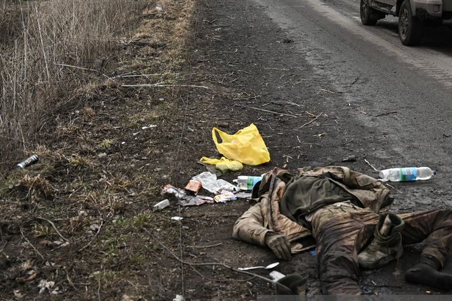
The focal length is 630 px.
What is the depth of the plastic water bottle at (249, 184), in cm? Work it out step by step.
Edges: (234, 180), (259, 181)
True size ≈ 20.8 cm
Apparent size = √((259 - 234)² + (181 - 180)²) = 25 px
Depth = focal length · true size / apparent size = 630 · 20.8 / 25 = 524.2 cm
